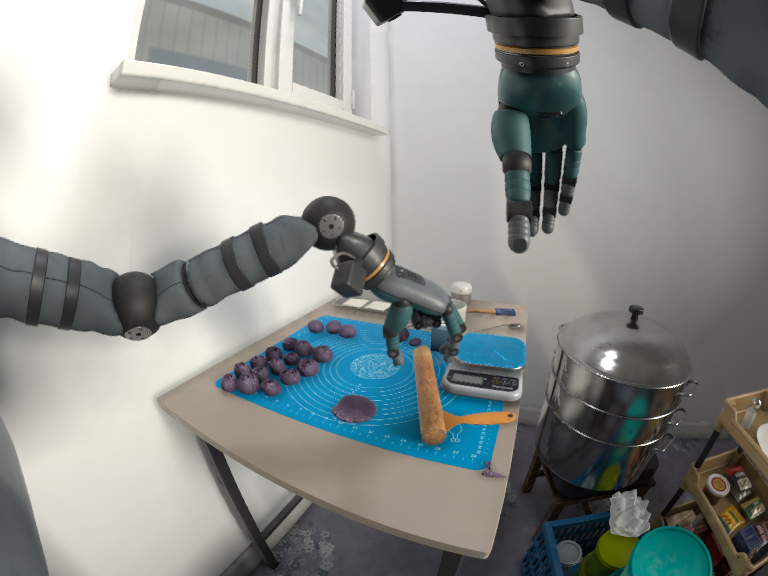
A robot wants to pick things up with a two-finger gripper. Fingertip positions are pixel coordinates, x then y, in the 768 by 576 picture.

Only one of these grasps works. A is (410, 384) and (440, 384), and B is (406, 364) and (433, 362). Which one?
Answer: A

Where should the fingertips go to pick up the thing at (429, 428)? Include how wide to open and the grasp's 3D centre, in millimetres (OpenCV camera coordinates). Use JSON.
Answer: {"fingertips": [[409, 392], [441, 392]], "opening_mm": 53, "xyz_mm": [70, 176, 525]}

